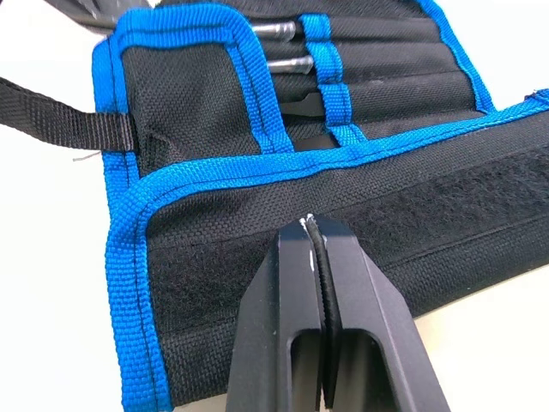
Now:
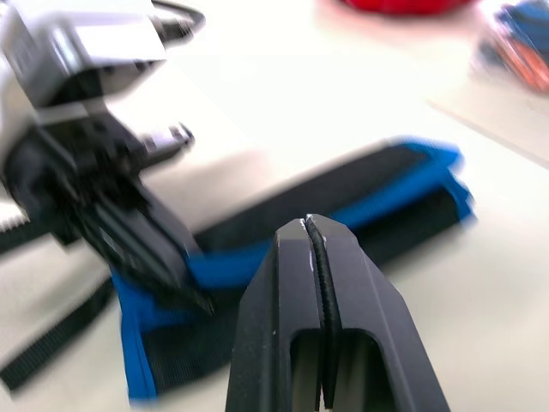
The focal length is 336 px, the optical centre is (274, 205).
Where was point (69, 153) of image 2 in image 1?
out of view
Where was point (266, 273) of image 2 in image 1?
on the gripper
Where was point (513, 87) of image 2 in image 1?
out of view
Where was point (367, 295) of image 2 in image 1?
on the gripper
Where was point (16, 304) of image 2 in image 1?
out of view
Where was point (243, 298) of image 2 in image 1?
on the gripper
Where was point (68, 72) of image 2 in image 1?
out of view
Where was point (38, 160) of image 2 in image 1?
out of view
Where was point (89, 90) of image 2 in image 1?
out of view
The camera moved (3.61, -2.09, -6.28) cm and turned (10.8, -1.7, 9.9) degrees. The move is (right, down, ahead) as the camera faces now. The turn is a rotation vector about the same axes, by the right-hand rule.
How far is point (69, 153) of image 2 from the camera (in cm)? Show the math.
In image 1: out of view, so can't triangulate
Depth ~ 13.0 cm
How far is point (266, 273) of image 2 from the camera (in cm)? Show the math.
In image 1: it moves with the camera, so can't triangulate
Depth ~ 6.9 cm
